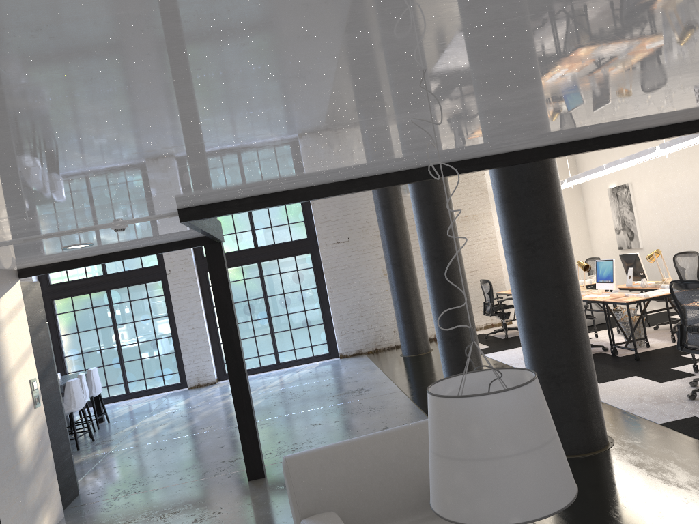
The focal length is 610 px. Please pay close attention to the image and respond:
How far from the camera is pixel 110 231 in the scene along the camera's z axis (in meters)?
4.11

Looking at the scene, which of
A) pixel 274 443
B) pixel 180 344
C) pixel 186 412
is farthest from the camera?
pixel 180 344

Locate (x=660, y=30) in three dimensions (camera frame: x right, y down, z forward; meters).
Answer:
(0.95, -0.74, 1.86)

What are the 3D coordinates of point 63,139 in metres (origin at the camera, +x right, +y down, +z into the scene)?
(-0.87, -0.40, 1.84)

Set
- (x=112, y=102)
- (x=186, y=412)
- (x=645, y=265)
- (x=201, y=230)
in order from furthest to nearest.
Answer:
1. (x=645, y=265)
2. (x=186, y=412)
3. (x=201, y=230)
4. (x=112, y=102)

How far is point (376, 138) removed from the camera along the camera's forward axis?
2.67 meters

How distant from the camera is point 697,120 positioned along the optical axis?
399 centimetres

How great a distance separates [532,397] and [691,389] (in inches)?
197

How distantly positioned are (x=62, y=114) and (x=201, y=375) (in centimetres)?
1073

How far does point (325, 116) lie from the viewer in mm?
2138

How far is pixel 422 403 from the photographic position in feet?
23.7

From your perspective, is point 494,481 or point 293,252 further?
point 293,252

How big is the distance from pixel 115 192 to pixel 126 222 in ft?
3.54

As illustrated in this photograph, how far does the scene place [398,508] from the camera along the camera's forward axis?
10.6 feet

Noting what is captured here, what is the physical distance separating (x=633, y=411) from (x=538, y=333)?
153 cm

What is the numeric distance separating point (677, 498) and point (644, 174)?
26.3 ft

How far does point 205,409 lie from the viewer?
9.37 meters

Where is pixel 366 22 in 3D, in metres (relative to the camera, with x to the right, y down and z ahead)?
(0.04, -0.57, 1.38)

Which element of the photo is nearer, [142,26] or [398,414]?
[142,26]

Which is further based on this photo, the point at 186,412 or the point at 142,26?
the point at 186,412

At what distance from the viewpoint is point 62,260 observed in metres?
5.41

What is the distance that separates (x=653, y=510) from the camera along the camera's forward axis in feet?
11.7

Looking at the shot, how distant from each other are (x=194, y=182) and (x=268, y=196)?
84 cm
